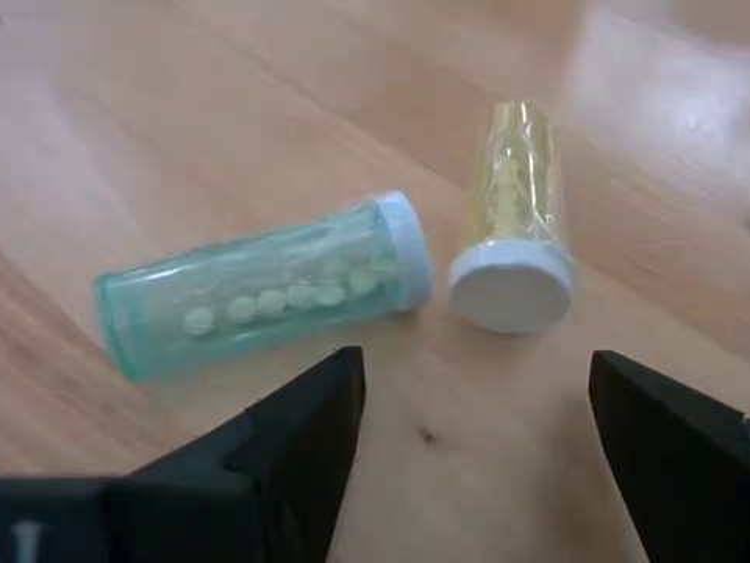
Question: If the image were rotated 180 degrees, which side would the pale teal bottle at (260, 290) be on, left or right?
Answer: right

Question: If the image is split into two equal columns numbered 0 and 1 from the left, which holds the white cap at (510, 274), column 0 or column 1?
Answer: column 1

Question: Seen from the camera, does reaching the pale teal bottle at (260, 290) from its right put the hand between the white cap at (510, 274) and the pale teal bottle at (260, 290)?
Answer: yes

